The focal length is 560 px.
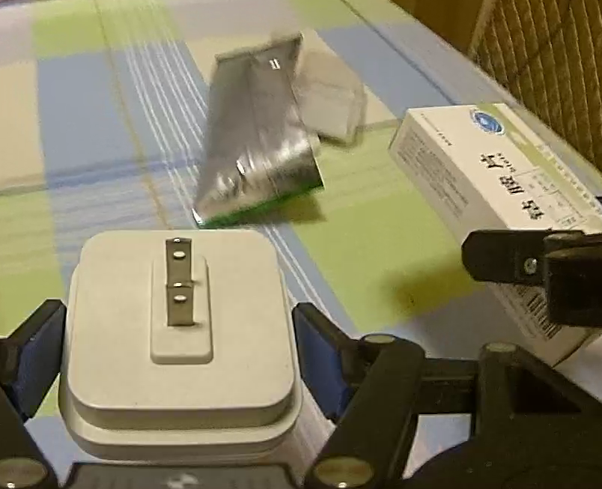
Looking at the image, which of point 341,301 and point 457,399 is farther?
point 341,301

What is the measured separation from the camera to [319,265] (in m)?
0.343

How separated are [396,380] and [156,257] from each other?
3.08 inches

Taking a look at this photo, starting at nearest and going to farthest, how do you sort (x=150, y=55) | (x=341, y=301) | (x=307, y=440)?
(x=307, y=440), (x=341, y=301), (x=150, y=55)

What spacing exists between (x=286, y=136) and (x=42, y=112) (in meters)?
0.205

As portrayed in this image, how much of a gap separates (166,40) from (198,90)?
3.86 inches

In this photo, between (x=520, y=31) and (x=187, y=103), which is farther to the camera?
(x=520, y=31)

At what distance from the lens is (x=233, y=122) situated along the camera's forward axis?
0.365 metres

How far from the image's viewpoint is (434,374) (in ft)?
0.321

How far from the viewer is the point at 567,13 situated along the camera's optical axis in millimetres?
841

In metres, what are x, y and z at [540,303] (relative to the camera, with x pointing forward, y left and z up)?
(0.186, -0.086, -0.023)

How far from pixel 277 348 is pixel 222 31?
0.478 metres

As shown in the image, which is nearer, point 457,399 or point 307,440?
point 457,399

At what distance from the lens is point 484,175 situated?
21.2 cm

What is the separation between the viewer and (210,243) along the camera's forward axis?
0.151 metres

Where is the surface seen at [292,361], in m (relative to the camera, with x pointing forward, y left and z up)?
(0.132, 0.001, -0.028)

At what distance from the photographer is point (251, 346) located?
0.132 m

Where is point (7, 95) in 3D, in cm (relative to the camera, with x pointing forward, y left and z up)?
(40.7, 24.2, 12.3)

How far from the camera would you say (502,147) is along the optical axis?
230mm

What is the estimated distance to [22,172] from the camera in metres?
0.350

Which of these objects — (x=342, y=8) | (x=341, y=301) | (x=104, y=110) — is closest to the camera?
(x=341, y=301)

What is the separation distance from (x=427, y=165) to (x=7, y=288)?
0.761 feet

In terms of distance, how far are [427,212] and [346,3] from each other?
0.368m
